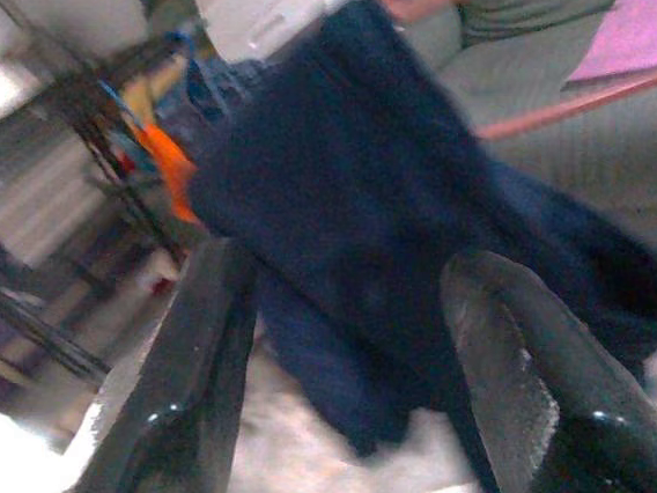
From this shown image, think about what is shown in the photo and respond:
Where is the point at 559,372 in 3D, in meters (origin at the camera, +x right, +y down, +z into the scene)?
(0.030, 0.017, 0.062)

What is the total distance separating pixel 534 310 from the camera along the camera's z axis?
7.1 cm

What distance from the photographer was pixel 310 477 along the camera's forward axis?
0.957 metres

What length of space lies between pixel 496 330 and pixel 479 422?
0.067 feet

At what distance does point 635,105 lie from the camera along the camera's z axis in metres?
0.688

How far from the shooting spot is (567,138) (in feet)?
2.454

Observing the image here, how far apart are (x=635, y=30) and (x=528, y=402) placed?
103.1cm

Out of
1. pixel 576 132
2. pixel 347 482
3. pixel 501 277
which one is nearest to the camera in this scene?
pixel 501 277

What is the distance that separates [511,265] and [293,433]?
1063 millimetres

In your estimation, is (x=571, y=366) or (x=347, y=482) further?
(x=347, y=482)

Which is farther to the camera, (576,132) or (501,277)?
(576,132)

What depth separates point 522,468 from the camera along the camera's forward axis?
67 mm

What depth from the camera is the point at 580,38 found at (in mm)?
921

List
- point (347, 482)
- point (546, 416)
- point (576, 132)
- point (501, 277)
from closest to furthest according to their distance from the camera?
point (546, 416)
point (501, 277)
point (576, 132)
point (347, 482)

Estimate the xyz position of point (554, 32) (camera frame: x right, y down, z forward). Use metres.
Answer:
(0.493, -0.466, 0.997)

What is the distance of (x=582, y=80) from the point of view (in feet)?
2.546

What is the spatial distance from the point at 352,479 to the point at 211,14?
1132 millimetres

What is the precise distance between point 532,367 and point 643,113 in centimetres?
78.2

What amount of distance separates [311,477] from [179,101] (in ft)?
2.676

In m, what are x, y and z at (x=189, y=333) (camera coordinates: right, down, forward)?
(-0.020, 0.012, 0.066)

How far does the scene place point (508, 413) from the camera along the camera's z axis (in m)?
0.072

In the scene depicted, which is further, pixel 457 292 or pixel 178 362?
pixel 457 292

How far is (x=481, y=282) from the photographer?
0.085m
